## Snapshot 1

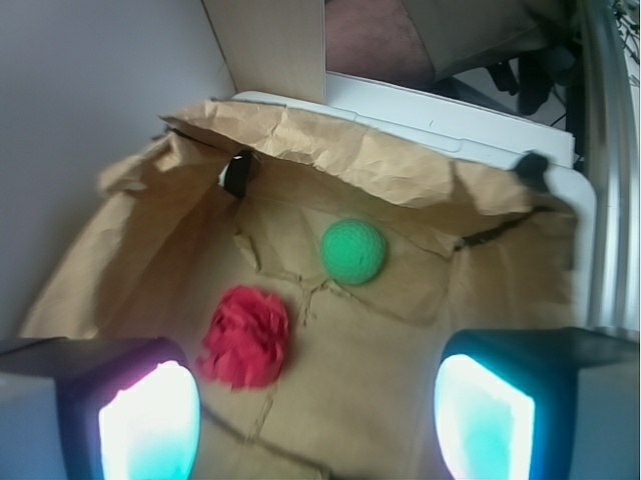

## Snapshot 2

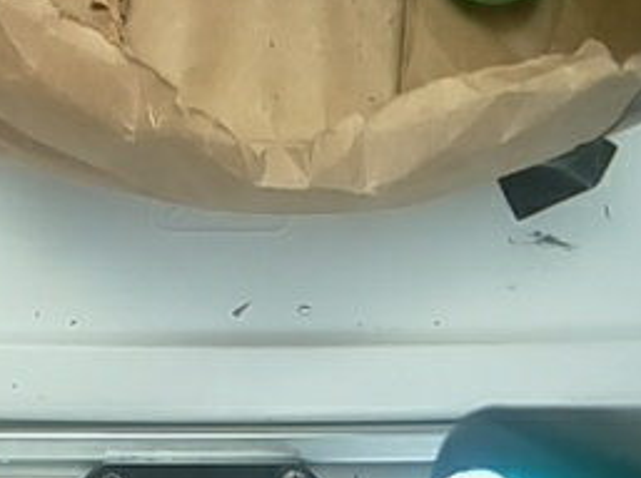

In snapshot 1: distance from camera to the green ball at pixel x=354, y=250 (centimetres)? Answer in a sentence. The depth is 18.8 cm.
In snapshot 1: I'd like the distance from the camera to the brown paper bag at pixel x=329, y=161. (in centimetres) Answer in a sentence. That's 12.0 cm.
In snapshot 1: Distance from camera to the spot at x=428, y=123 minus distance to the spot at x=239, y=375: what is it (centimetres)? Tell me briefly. 7.1 cm more distance.
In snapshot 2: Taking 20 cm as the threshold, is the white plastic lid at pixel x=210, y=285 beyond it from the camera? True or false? True
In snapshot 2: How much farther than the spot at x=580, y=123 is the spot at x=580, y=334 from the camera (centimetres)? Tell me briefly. Roughly 11.4 cm.
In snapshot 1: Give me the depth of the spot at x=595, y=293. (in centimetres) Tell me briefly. 19.8 cm or so.
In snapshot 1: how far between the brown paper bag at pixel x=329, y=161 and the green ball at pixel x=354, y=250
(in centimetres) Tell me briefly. Best guess: 7.8 cm.
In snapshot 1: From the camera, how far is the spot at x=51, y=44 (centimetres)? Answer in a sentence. Its depth is about 12.8 cm.
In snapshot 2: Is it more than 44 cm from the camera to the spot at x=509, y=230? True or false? False
